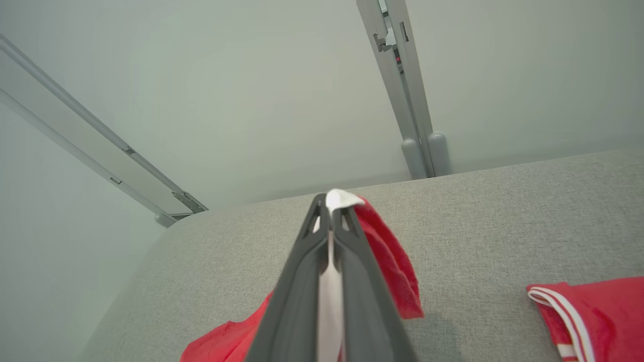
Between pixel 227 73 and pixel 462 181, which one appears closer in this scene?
pixel 462 181

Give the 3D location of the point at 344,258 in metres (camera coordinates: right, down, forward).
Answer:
(0.007, 0.024, 0.076)

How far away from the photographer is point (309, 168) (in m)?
0.74

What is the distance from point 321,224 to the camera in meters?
0.09

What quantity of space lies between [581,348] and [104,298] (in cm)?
111.5

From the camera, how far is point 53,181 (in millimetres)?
710

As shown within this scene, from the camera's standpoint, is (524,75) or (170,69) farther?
(170,69)

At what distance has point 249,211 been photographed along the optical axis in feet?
1.63

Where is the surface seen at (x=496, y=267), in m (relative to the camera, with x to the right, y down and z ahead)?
(0.165, 0.083, 0.227)

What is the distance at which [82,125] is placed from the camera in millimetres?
786

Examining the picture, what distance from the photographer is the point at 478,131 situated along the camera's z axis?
0.53m

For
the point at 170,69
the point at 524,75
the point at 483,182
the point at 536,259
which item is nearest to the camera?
the point at 536,259

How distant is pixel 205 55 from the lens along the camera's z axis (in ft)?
1.80

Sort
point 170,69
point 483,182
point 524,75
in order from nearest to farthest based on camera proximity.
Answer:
1. point 483,182
2. point 524,75
3. point 170,69

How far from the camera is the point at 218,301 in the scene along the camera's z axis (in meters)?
0.35

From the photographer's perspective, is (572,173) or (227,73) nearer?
(572,173)

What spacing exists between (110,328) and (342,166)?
611 millimetres

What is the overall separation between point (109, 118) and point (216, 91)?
18.48 inches

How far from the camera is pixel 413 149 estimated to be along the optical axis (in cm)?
59.9

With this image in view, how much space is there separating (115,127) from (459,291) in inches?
41.44

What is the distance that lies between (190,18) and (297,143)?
357 mm

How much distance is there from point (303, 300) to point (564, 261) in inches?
10.33

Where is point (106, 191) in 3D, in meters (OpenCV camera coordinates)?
(-0.732, 0.042, 0.829)
